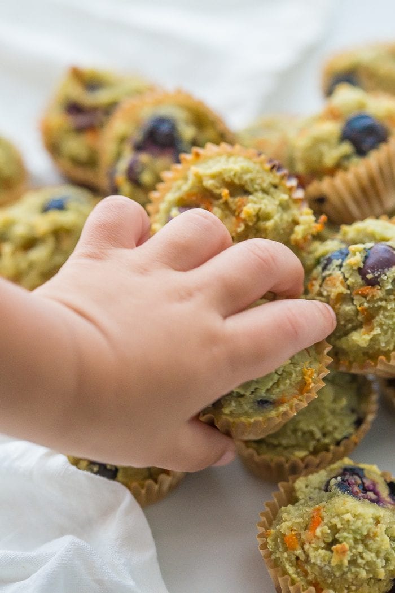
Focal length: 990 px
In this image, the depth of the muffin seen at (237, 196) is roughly 28 centimetres.
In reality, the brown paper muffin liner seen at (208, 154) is 4 centimetres wide.
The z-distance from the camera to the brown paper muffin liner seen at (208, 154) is 29 centimetres.
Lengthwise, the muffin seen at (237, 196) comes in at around 5 centimetres.
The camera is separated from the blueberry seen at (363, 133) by 32 centimetres.
